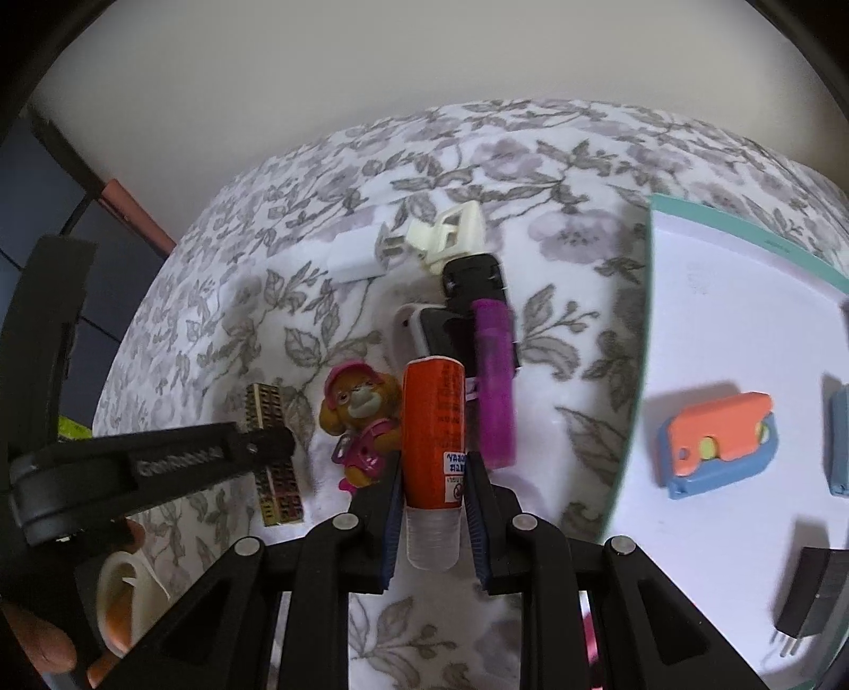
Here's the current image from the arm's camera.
Q1. Tearing strips off a print of this image starting at its bottom, which of the pink-hatted toy dog near [361, 420] or the black toy car near [473, 279] is torn away first?
A1. The pink-hatted toy dog.

Q2. Which direction, right or left, should a viewer glance to move from the pink-hatted toy dog near [361, 420] over to the purple lighter near [495, 382] in this picture?
A2. Right.

Q3. If the camera were pointing due south, would the pink-hatted toy dog near [361, 420] be west or east of the purple lighter near [495, 382]?
A3. East.

